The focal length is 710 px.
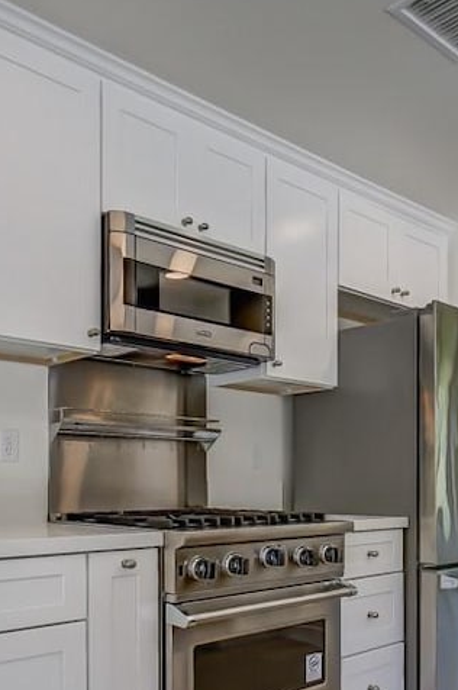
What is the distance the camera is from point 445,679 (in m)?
2.89

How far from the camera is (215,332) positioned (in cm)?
264

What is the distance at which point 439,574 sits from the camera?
2935 millimetres

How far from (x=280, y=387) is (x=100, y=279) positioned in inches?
47.9

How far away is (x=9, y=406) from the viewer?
7.90ft

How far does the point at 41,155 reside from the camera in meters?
2.28

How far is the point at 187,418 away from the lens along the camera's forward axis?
9.76 ft

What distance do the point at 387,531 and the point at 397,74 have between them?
1.71 meters

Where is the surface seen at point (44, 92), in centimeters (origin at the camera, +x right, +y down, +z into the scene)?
(-58, -76, 232)

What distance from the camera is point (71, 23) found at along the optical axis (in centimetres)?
235

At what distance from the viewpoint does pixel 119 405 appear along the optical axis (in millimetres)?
2734

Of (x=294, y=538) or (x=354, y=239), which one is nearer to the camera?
(x=294, y=538)

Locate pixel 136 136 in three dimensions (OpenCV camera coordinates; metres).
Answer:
(-0.32, -0.69, 2.58)

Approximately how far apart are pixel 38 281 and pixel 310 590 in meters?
1.38

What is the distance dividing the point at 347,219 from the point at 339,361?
65 centimetres

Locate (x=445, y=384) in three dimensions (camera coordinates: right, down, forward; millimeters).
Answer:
(904, 186, 3114)

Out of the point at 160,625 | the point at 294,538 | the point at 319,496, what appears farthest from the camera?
the point at 319,496

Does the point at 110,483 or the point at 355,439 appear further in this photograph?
the point at 355,439

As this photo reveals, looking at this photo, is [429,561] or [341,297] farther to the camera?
[341,297]

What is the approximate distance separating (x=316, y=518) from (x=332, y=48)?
5.23 feet

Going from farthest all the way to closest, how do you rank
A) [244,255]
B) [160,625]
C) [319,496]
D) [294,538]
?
[319,496], [244,255], [294,538], [160,625]

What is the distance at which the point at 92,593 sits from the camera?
1825 mm

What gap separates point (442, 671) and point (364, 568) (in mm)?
582
